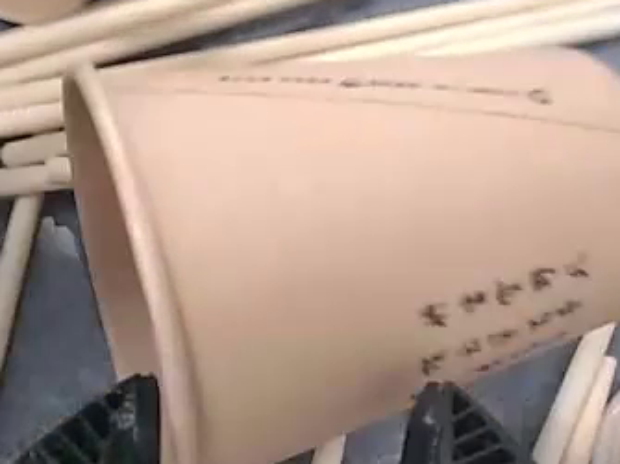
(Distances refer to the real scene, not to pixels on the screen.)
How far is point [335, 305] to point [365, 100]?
3.3 centimeters.

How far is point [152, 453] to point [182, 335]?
2.2 centimeters.

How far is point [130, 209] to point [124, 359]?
6.8 centimeters.

